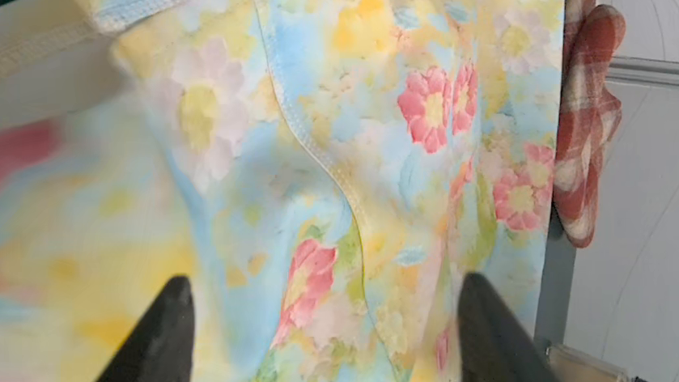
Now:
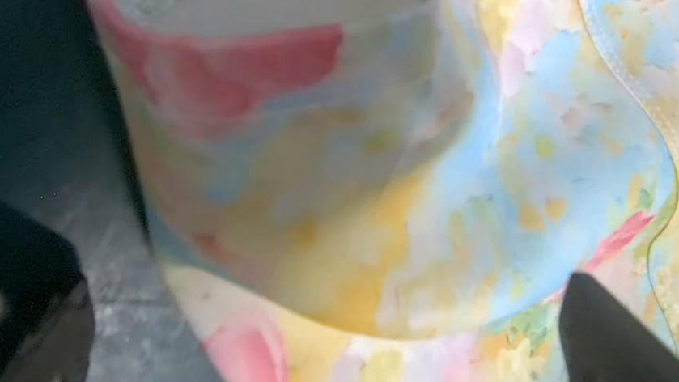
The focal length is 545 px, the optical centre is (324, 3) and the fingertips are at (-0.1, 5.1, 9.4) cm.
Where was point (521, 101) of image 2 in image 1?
[231, 180]
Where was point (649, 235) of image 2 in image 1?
[351, 275]
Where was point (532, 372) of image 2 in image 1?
out of view
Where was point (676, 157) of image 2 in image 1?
[353, 206]
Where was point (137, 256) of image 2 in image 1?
out of view
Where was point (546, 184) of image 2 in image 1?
[252, 243]
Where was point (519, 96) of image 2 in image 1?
[228, 177]
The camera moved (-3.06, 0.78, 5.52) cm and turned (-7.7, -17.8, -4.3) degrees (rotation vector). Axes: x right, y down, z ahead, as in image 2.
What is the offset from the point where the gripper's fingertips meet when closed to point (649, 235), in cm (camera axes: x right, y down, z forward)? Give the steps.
Match in image 1: (351, 275)
Lens distortion: small
Corrected for the turn = (351, 275) rotated by (7.7, 17.8, 4.3) degrees = (504, 209)
Disparity in x = 504 - 649 = -145 px
Pixels from centre = 504 - 324 = 180 px
Depth = (focal length * move right - pixels from centre * move ahead) / disparity = (545 * (-3.06) - 180 * 5.52) / (-145) = (-1667.7 - 993.6) / (-145) = -2661.3 / (-145) = 18.4 cm
Right of the camera ≈ 11.0 cm
Down from the camera ≈ 7.3 cm
From the fingertips = (right, down, depth) - fingertips = (11.0, 7.3, 18.4) - (-0.1, 5.1, 9.4) = (11.1, 2.2, 9.0) cm
Between the fingers? no
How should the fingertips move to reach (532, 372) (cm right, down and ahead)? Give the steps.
Match in image 1: out of view, so can't triangulate
Depth by eye ≈ 16.3 cm
Right of the camera ≈ 6.3 cm
Down from the camera ≈ 10.4 cm
From the fingertips = (right, down, depth) - fingertips = (6.3, 10.4, 16.3) - (-0.1, 5.1, 9.4) = (6.4, 5.3, 6.9) cm
Between the fingers? no
